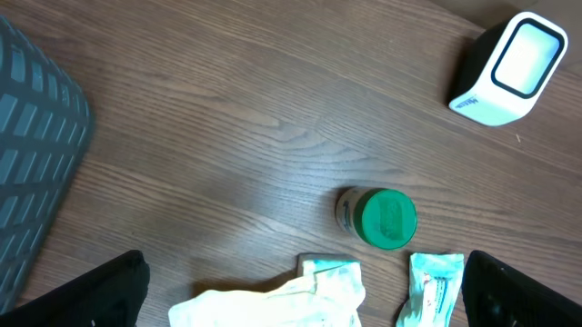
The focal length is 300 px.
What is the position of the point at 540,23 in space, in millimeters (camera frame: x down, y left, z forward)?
(-172, -302, 356)

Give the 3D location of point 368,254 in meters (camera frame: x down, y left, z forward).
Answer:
(0.122, -0.103, 0.397)

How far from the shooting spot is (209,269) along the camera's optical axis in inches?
14.08

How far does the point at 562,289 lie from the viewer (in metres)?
0.45

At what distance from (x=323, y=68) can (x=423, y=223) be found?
0.842 ft

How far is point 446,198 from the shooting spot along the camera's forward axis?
1.387ft

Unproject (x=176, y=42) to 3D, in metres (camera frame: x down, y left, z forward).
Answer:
(-0.151, 0.143, 0.363)

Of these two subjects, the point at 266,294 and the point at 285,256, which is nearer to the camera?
the point at 266,294

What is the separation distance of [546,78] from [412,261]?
0.952ft

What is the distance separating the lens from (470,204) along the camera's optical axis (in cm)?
43.0

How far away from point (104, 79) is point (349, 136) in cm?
31.1

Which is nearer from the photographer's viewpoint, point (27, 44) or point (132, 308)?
point (132, 308)

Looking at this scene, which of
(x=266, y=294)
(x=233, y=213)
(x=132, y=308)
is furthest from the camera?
(x=233, y=213)

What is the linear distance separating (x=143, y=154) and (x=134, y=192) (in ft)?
0.15

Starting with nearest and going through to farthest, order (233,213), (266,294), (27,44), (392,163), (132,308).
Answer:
(132,308), (27,44), (266,294), (233,213), (392,163)

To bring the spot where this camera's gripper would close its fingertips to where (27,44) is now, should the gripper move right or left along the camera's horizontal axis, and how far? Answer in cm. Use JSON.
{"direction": "left", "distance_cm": 18.6}

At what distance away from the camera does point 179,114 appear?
36.0 centimetres

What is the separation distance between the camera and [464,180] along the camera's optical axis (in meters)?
0.43

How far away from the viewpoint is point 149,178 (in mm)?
350

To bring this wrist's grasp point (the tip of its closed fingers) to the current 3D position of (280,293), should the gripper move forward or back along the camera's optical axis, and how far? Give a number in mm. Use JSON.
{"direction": "forward", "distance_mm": 247}

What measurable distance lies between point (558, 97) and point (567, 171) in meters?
0.12

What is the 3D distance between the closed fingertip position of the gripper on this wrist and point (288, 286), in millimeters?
273

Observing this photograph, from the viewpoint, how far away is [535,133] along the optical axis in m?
0.46

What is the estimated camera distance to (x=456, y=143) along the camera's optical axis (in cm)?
43.0

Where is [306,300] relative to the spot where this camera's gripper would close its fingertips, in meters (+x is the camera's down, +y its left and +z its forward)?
(0.125, -0.017, 0.249)

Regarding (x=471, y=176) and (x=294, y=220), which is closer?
(x=294, y=220)

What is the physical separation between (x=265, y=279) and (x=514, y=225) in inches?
14.93
